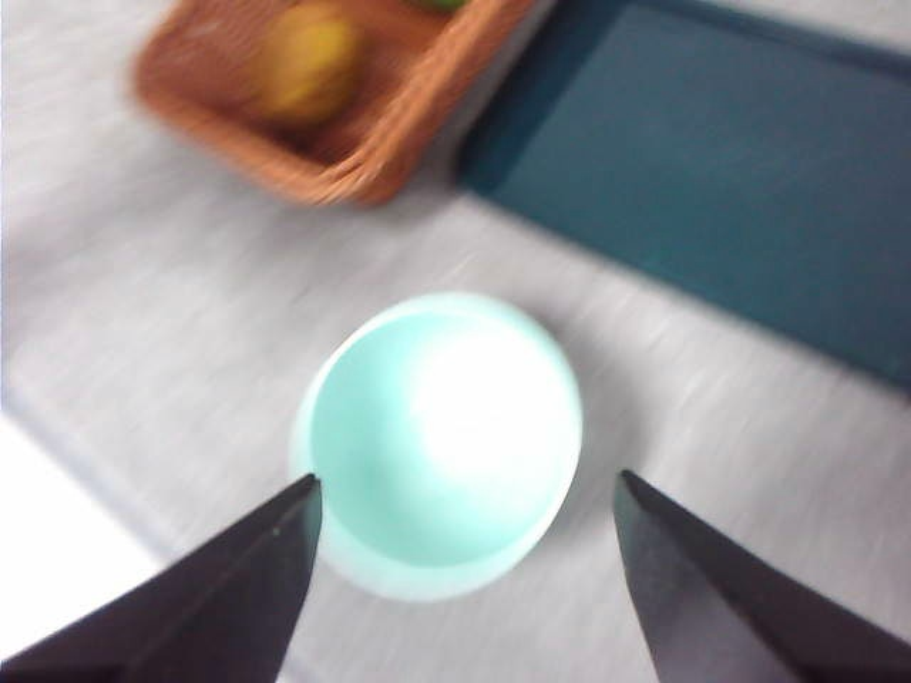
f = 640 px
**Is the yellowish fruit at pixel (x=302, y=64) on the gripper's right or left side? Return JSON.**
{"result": "left"}

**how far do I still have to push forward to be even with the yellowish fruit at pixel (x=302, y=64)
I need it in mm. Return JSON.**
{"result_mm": 283}

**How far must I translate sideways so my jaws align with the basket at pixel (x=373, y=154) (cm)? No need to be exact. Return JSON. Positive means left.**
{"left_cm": 5}

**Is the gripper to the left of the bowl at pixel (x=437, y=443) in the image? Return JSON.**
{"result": false}

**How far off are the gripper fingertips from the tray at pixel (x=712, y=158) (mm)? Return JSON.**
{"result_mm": 262}

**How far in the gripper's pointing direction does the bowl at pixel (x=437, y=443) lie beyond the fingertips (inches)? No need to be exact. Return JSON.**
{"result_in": 7}

